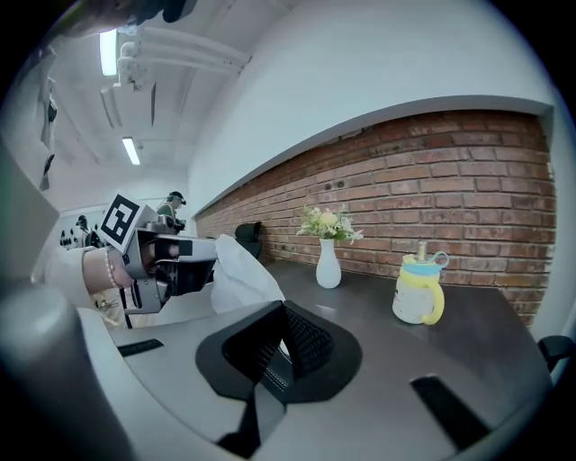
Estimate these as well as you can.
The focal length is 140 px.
Q: How far away from the viewer does the spot at x=344, y=130 sit?
A: Around 50.0 cm
Q: Give me the direct distance from the spot at x=344, y=130 to the spot at x=389, y=278.
A: Around 70.0 cm
Q: How far away from the viewer does the spot at x=241, y=176 sit?
A: Around 106.9 cm
Q: How far off is the spot at x=198, y=180 from the spot at x=396, y=276?
A: Around 313.0 cm
